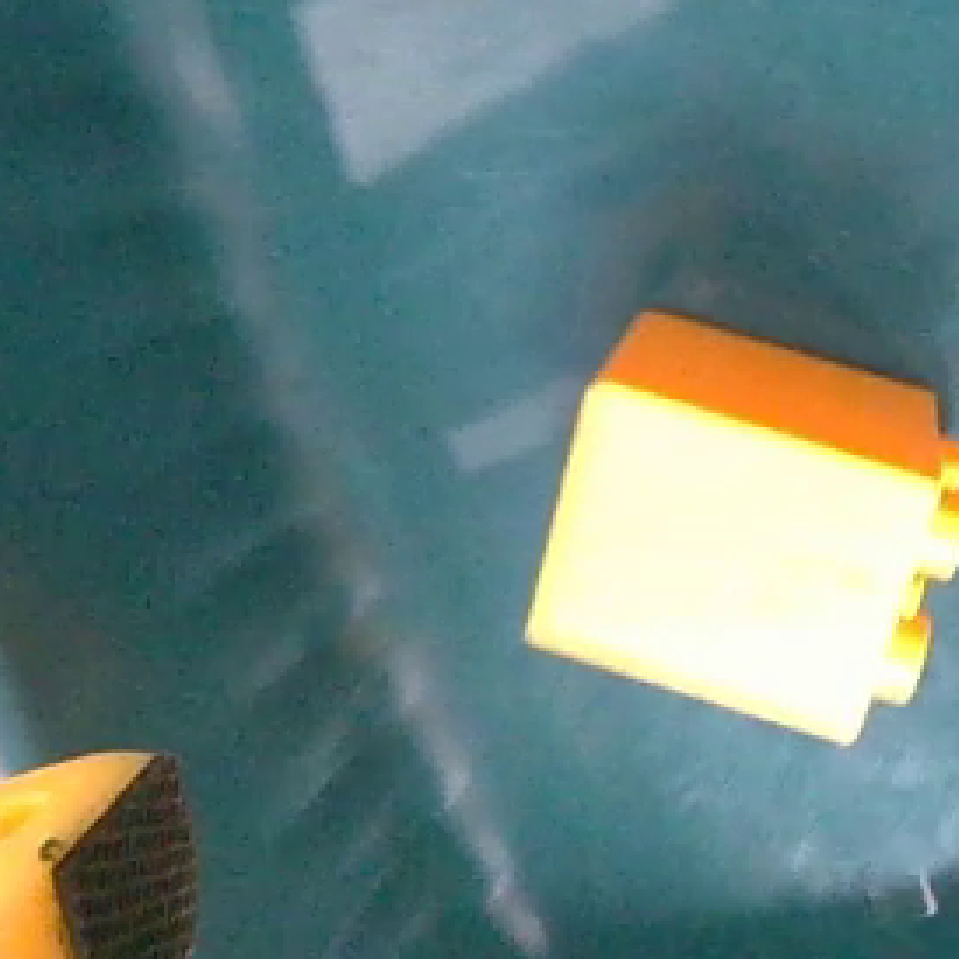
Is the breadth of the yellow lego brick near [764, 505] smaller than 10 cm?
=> yep
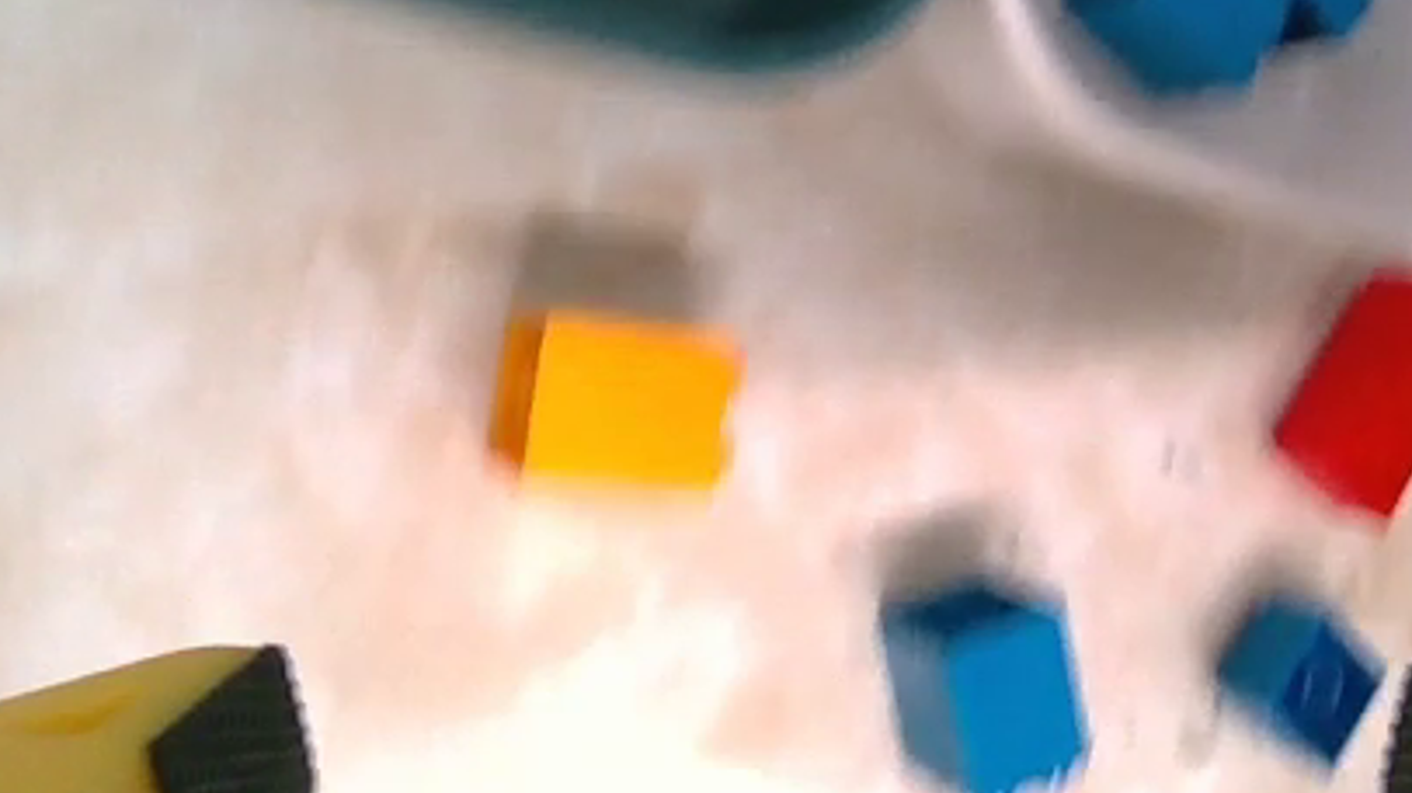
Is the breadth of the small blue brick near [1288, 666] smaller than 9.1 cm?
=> yep
